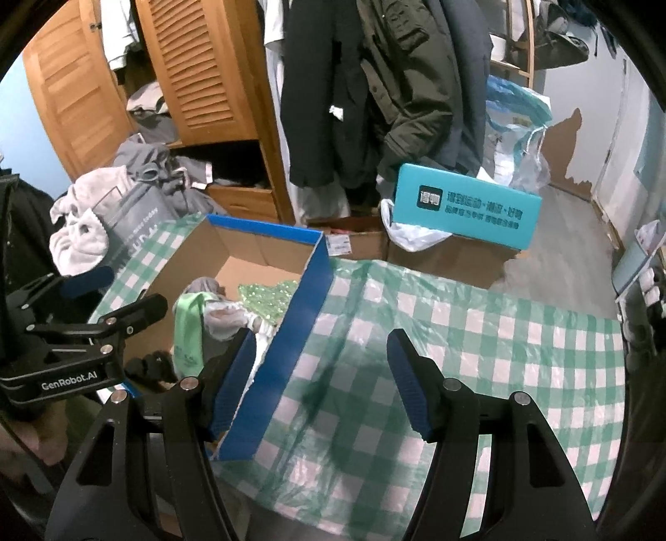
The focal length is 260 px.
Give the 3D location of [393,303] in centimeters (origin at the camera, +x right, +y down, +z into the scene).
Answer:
(10.5, 5.1, 37.0)

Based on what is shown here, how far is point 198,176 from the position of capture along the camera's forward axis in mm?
945

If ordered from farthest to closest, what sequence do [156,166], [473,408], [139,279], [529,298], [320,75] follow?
[529,298] > [156,166] > [139,279] > [320,75] > [473,408]

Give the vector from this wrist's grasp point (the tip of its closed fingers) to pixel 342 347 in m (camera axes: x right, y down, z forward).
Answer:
(0.026, 0.069, 0.203)

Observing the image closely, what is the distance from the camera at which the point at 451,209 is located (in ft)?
1.598

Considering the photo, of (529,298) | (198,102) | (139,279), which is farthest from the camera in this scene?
(529,298)

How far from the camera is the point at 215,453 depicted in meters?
0.181

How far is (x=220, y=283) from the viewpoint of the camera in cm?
44.9

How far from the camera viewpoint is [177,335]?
312 millimetres

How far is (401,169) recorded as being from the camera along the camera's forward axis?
48.5cm

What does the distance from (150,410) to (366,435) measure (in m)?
0.279

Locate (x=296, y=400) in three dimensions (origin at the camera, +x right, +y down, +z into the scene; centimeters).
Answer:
(-3.4, 17.0, 30.1)

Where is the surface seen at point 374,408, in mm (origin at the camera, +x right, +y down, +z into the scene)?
(65, 176, 287)

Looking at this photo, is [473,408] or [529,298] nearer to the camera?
[473,408]

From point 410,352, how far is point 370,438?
242 mm

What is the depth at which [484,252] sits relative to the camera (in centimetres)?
54.1

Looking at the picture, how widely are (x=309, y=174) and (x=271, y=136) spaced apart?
263mm

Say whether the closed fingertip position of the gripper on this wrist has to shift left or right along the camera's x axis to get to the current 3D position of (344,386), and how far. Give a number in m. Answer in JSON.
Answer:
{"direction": "right", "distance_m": 0.028}

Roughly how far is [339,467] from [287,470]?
6.3cm

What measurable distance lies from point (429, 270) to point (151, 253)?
724 mm

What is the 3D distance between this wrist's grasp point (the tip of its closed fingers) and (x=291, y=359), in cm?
20.5

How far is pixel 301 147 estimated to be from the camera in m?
0.571

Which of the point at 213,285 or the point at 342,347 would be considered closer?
the point at 342,347

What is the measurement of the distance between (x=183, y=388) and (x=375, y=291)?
33.3 centimetres

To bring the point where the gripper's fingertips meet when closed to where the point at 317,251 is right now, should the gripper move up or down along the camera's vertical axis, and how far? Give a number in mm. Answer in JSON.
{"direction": "up", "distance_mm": 58}

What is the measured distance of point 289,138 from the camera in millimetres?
580

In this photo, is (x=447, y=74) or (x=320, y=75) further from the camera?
(x=320, y=75)
